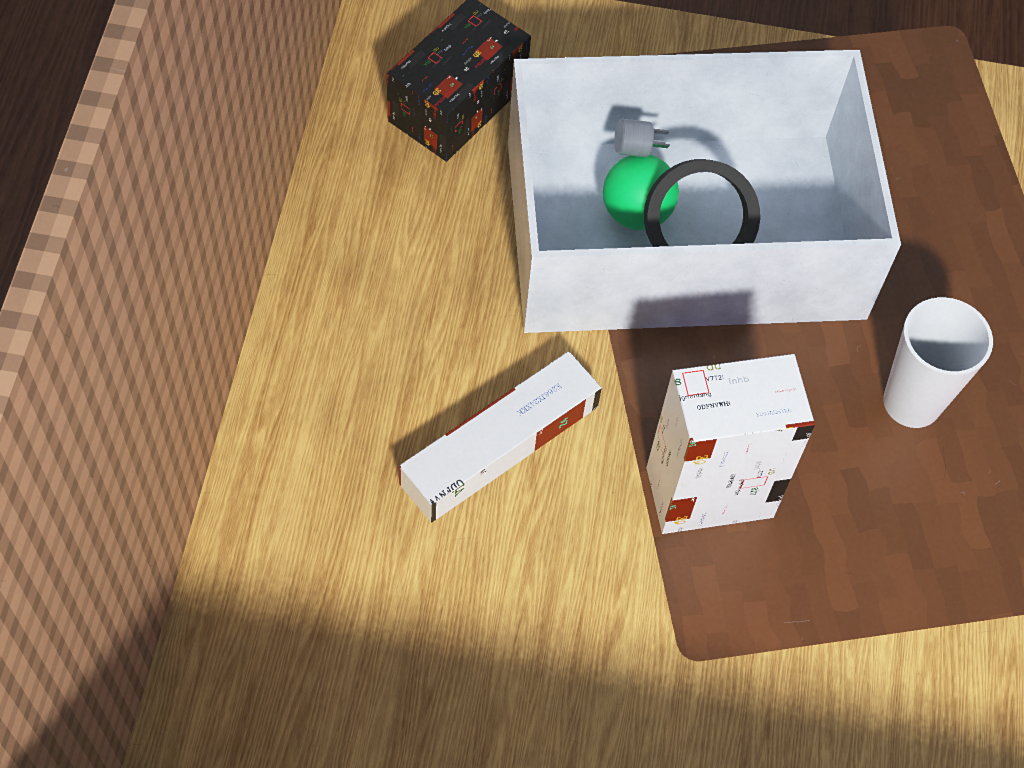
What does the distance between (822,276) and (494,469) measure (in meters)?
0.32

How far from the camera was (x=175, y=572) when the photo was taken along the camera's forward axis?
4.373 ft

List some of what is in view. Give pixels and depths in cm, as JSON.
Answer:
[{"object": "cup", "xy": [941, 346], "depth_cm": 140.7}]

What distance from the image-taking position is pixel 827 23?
2.58 metres

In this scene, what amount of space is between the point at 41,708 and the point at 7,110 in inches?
62.50

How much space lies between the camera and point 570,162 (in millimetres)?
1542

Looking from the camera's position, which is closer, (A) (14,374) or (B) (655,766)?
(A) (14,374)

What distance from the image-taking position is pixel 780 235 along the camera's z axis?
59.64 inches

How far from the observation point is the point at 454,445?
1365mm

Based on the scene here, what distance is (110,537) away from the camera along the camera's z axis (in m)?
1.12

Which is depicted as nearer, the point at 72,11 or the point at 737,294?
the point at 737,294

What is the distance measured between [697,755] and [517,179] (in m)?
0.51

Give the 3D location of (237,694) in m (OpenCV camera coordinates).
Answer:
(-0.210, 0.237, 1.297)

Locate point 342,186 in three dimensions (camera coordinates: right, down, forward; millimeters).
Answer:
(-152, -177, 1522)

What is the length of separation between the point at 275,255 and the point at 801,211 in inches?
18.54

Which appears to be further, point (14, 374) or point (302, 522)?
point (302, 522)

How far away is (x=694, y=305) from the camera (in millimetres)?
1438

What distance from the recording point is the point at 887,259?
4.575 ft
